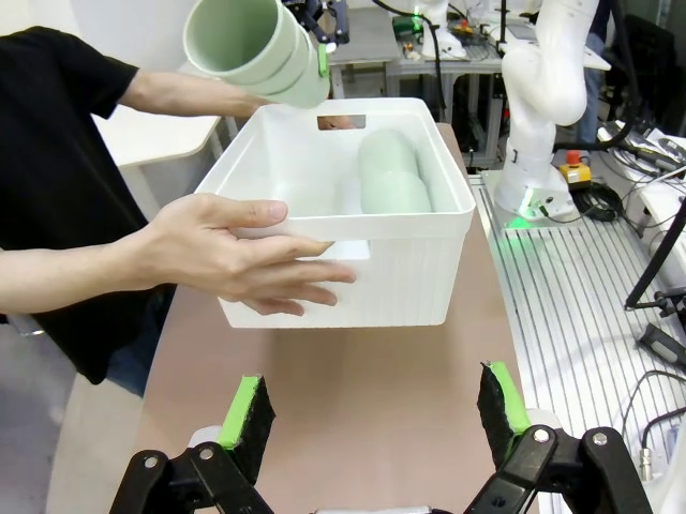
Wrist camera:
Operator: Find which of point column 414, row 80 and the basket near column 402, row 273 lies farther from the camera.
Robot: point column 414, row 80
Operator: Find which of point column 240, row 228 and point column 113, row 56 lies farther from the camera.
Robot: point column 113, row 56
Operator: Find which of point column 244, row 496 and point column 583, row 336 lies farther from the camera.
Robot: point column 583, row 336
Operator: Find which of point column 434, row 58 and point column 510, row 273 lies farther from the camera.
Robot: point column 434, row 58
Operator: I want to know how far point column 583, row 336 is from the basket near column 402, row 273.
Robot: 22.6 inches
